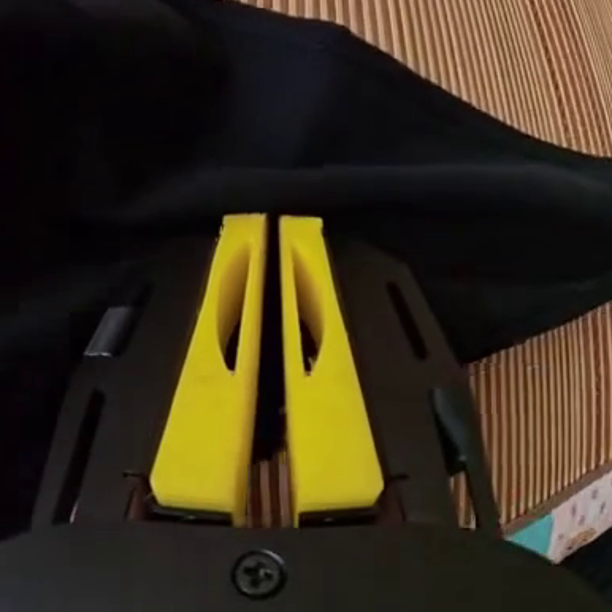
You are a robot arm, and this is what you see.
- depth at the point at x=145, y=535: 2.2 in
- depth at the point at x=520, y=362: 10.1 in
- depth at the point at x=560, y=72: 11.8 in
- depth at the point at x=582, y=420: 11.4 in
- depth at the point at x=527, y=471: 10.3 in
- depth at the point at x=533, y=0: 11.6 in
